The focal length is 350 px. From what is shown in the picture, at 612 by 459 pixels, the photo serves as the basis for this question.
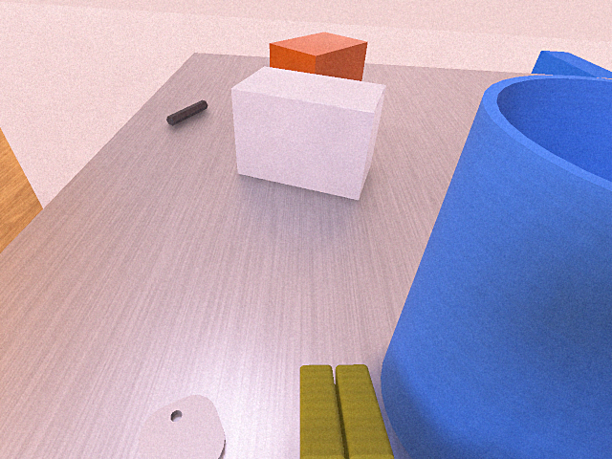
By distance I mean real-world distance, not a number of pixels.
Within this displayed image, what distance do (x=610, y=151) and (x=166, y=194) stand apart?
8.88 inches

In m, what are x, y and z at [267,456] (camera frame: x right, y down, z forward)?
(-0.013, 0.078, 0.121)

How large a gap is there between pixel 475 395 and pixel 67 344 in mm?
156

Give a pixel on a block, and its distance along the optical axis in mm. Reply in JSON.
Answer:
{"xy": [306, 129], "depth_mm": 221}

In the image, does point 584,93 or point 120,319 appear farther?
point 120,319

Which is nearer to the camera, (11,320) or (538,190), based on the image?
(538,190)

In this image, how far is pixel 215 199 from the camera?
0.23 meters

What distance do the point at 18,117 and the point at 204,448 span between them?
2254mm

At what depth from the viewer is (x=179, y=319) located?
16.1 cm

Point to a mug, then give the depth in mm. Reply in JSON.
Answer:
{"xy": [514, 287], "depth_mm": 68}

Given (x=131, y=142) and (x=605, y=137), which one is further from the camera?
(x=131, y=142)

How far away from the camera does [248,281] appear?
18.1 centimetres

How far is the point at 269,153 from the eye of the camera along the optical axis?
0.24m

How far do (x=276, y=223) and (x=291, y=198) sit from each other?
2.9 centimetres

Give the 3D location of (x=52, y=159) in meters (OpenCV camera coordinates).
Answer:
(-1.066, -0.295, 1.473)

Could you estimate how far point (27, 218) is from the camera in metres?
0.66

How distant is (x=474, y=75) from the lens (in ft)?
1.63

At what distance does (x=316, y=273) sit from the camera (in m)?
0.19

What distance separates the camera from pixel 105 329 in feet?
0.51
